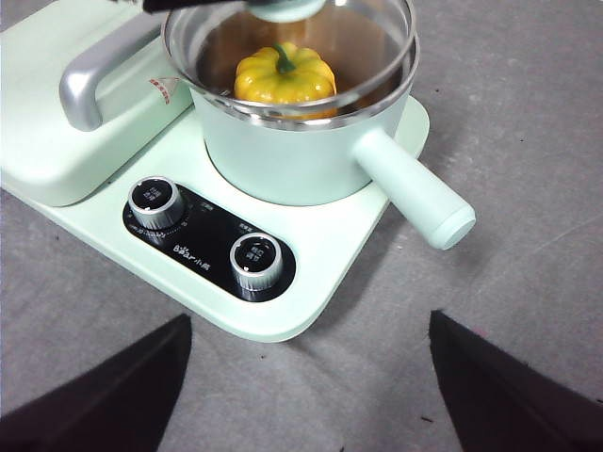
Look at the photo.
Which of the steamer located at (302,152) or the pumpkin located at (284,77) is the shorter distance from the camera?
steamer
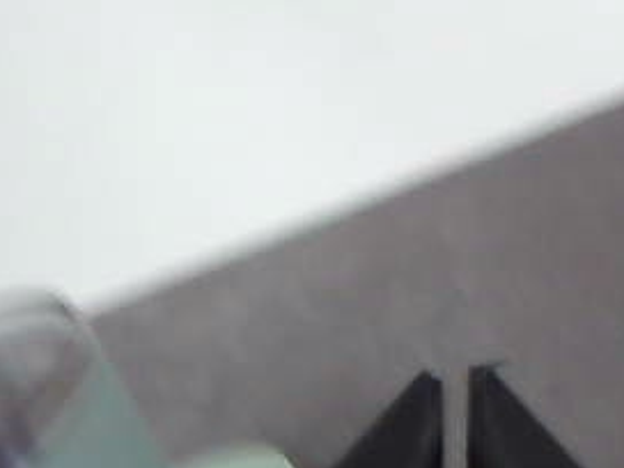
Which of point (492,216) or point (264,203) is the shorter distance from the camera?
point (492,216)
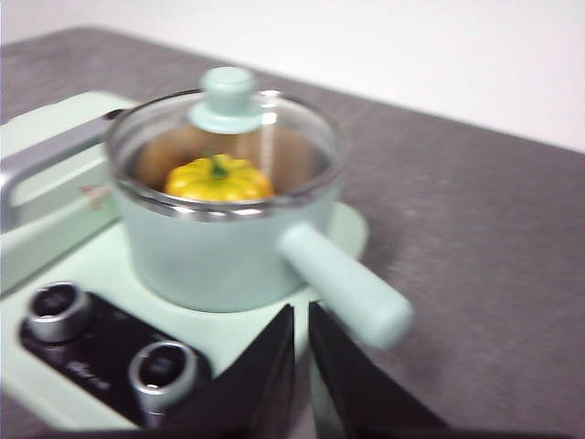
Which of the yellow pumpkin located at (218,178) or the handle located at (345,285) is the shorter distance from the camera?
handle
